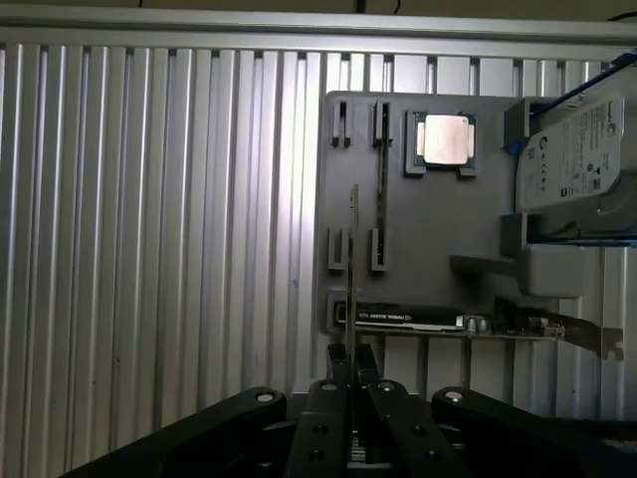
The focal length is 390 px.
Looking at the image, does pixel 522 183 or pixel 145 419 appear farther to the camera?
pixel 145 419

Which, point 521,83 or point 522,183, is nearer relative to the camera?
point 522,183

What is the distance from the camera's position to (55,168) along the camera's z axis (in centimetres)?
36.0

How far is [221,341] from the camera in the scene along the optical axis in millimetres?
355

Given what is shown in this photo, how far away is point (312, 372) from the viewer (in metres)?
0.354

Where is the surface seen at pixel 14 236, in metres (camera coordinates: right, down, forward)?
(-0.281, -0.006, 0.358)

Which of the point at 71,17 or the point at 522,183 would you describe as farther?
the point at 71,17

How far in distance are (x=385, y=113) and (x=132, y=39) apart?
0.246 m

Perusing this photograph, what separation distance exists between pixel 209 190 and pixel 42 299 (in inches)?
7.20

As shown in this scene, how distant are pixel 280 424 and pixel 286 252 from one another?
10.26 inches

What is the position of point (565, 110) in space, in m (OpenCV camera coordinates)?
(0.177, -0.095, 0.277)

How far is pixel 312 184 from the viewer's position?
357 millimetres

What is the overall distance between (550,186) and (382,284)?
151mm

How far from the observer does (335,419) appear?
9.1cm

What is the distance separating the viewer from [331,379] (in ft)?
0.391

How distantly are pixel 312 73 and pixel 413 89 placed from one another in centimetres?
9.4

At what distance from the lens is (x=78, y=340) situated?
13.96 inches

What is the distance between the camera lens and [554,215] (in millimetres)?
284

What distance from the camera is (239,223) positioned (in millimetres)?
357

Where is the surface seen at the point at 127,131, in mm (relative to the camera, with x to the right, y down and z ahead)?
(-176, -103, 360)

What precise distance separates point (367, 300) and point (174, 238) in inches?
7.20
